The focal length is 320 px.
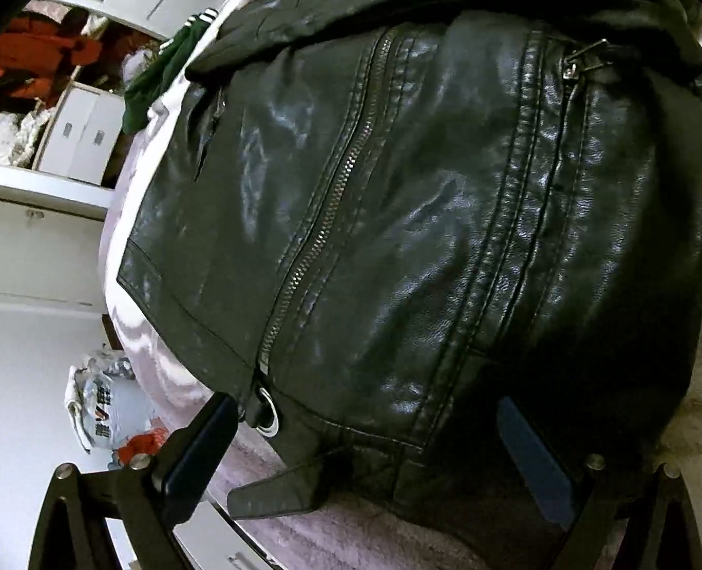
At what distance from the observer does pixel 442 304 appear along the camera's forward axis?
0.382 feet

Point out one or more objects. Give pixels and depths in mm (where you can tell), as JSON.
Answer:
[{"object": "black leather jacket", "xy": [414, 221], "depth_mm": 128}, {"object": "green garment", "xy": [157, 76], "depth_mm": 576}, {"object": "pale fuzzy blanket", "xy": [363, 558]}]

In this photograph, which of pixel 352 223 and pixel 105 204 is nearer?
pixel 352 223

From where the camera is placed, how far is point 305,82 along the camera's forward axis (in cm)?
17.7

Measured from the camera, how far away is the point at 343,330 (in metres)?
0.139

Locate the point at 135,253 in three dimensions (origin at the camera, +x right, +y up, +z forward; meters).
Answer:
(-0.215, 0.035, 0.265)

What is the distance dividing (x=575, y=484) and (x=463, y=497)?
2.76 inches

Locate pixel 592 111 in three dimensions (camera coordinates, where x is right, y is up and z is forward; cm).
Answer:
(9.9, 7.6, 9.0)

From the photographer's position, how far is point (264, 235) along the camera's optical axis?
0.590ft

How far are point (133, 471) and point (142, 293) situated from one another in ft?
0.785

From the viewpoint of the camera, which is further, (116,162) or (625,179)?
(116,162)

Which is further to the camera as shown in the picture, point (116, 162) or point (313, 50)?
point (116, 162)

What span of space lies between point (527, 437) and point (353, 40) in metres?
0.226

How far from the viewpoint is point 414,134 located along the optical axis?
0.132 m

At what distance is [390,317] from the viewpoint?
128 mm

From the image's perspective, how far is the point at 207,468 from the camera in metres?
0.079

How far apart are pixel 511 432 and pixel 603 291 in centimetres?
5.9

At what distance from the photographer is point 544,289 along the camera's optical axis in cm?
9.9
